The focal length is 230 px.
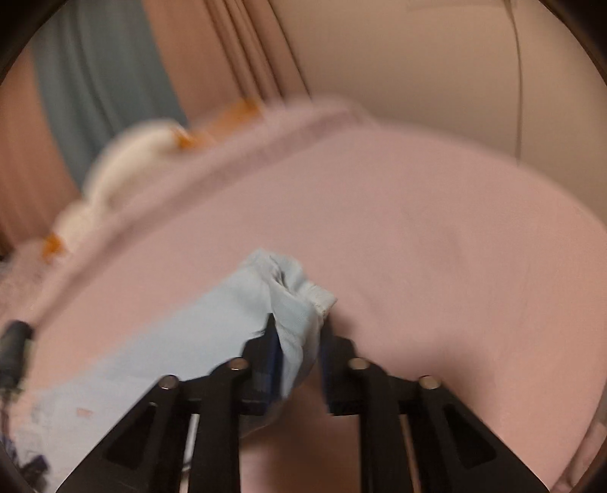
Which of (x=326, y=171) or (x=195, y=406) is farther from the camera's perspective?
(x=326, y=171)

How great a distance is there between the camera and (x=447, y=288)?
5.58 inches

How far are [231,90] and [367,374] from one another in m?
1.409

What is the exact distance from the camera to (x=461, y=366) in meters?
0.104

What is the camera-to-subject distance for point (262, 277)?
191mm

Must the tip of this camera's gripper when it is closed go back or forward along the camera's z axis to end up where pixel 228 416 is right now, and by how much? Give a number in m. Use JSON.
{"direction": "back", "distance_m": 0.077}

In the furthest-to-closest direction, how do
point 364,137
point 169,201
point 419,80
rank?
point 419,80 → point 169,201 → point 364,137

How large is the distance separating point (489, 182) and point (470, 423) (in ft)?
0.883

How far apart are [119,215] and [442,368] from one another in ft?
2.041

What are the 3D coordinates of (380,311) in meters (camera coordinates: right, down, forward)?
(0.051, 0.034, 0.147)

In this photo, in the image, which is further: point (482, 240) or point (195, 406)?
point (482, 240)

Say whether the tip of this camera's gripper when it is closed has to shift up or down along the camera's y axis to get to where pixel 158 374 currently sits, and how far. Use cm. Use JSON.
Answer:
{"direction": "down", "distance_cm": 5.9}

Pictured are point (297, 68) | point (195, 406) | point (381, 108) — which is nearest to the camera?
point (195, 406)

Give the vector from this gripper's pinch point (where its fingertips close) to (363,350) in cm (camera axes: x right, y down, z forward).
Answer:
(3.5, 1.9, 0.3)

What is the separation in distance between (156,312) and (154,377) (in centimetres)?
7.8

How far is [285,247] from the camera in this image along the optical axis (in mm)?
220

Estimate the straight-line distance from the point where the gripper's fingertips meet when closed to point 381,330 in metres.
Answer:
0.050

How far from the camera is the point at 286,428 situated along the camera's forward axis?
0.359 ft

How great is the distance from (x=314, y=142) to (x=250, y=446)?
0.474 m

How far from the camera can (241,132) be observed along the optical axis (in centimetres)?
48.3

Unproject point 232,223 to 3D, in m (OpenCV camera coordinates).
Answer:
(-0.090, -0.046, 0.286)

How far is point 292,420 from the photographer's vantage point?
113mm

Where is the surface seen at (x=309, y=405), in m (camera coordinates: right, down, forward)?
(0.003, 0.084, 0.117)

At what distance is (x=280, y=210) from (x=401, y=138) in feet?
0.796

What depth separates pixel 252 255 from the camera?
8.57 inches

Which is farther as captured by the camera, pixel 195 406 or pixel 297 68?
pixel 297 68

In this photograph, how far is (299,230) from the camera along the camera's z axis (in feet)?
0.764
